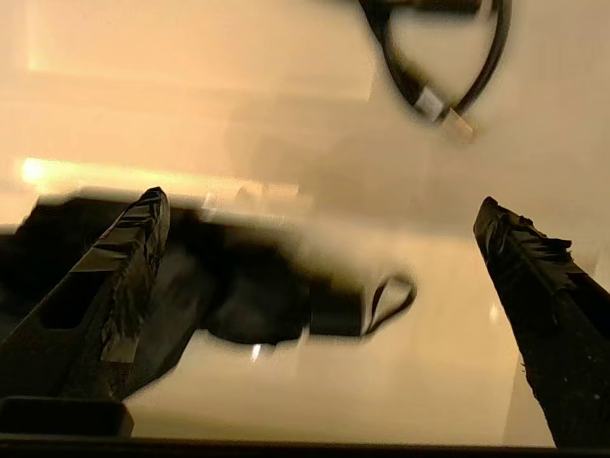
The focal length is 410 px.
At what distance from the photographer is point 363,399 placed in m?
0.33

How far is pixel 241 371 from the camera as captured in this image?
1.079ft

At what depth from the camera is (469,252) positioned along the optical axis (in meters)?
0.31

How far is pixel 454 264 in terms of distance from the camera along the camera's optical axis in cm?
30.9

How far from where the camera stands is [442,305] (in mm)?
316

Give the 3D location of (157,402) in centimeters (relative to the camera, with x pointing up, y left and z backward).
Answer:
(-14.4, 12.2, -33.2)

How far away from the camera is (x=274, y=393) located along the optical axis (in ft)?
1.08

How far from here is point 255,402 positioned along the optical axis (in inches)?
13.04

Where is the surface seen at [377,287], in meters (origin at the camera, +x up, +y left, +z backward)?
(-0.045, -0.055, -0.314)

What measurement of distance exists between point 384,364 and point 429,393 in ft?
0.14

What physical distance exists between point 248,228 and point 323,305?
77 millimetres

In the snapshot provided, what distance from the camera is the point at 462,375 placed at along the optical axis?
1.057 ft

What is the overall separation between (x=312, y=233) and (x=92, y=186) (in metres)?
0.17

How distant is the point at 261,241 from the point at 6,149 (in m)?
0.21

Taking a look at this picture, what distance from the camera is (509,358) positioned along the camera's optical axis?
0.32 m

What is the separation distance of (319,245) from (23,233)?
0.21 m

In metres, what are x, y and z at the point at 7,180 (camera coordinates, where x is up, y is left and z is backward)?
(0.038, 0.229, -0.304)

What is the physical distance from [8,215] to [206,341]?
7.18 inches
